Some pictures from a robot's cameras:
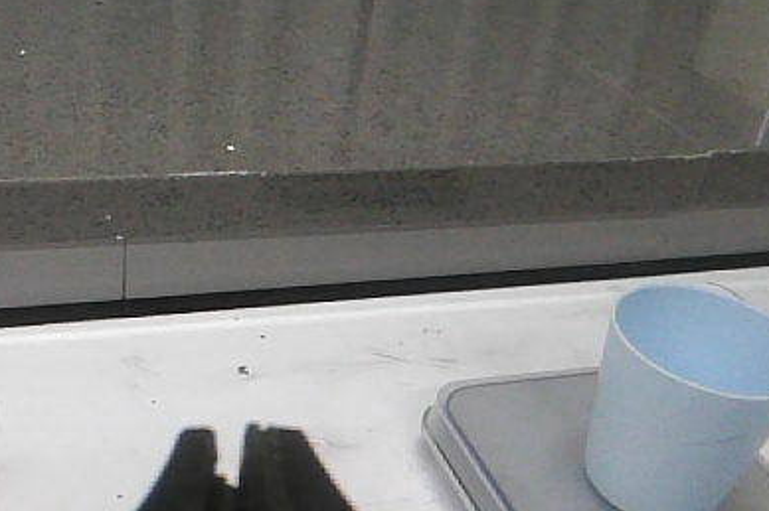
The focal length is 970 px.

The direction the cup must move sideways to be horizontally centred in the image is left.
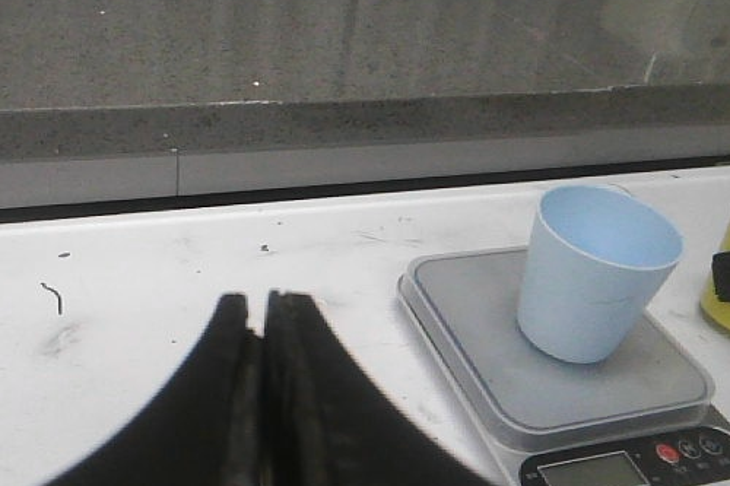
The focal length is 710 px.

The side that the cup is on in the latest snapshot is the right.
